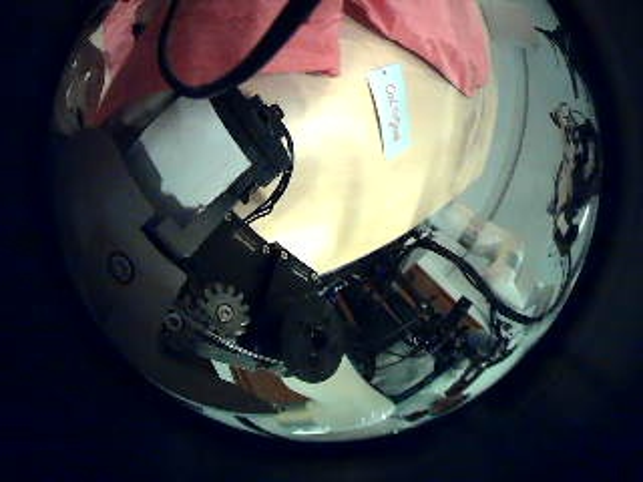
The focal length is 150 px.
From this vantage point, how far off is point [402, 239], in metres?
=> Somewhere near 0.379 metres.
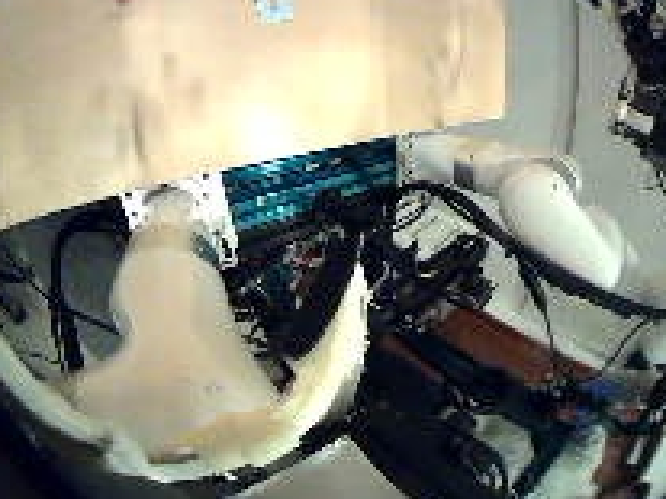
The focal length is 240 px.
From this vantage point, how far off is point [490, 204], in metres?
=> Somewhere near 1.141 metres.
